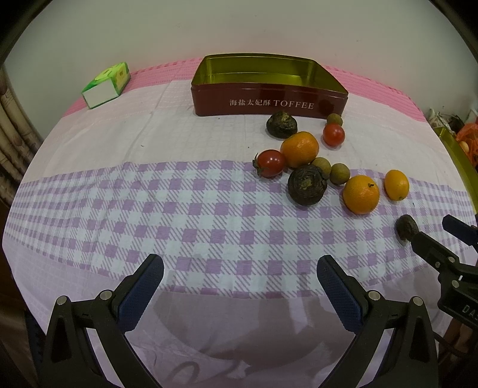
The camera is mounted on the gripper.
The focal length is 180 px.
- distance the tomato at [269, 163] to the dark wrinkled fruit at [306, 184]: 4.0 centimeters
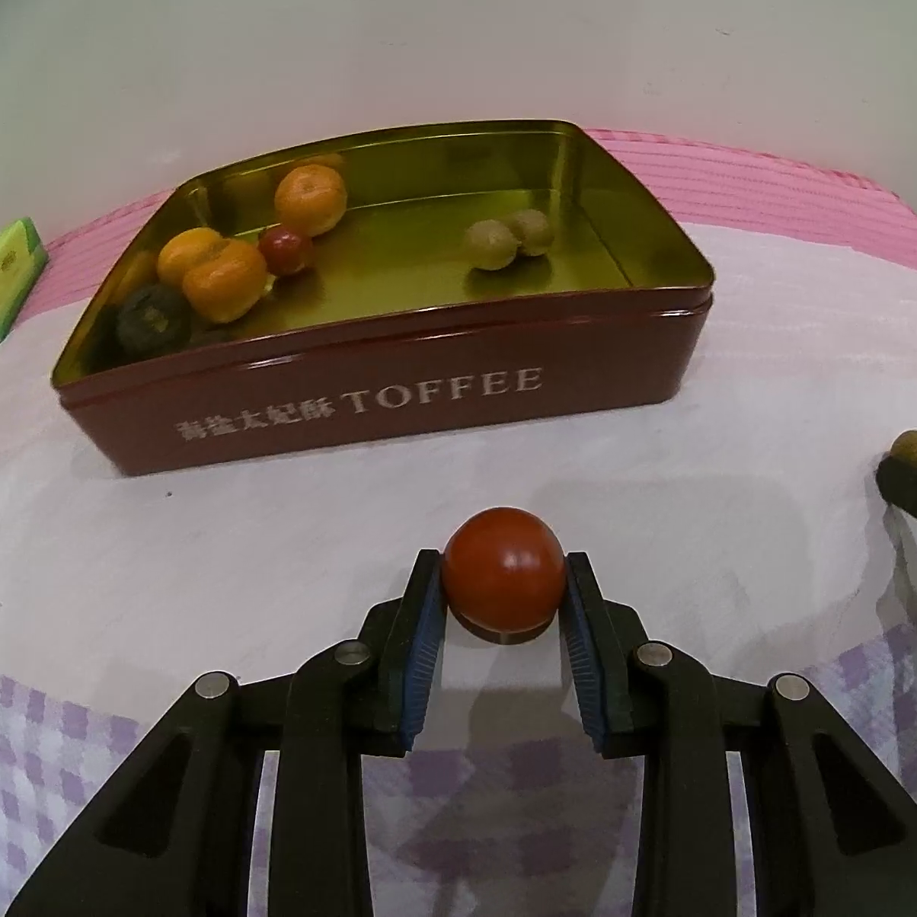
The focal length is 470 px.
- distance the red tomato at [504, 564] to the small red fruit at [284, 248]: 18.4 centimeters
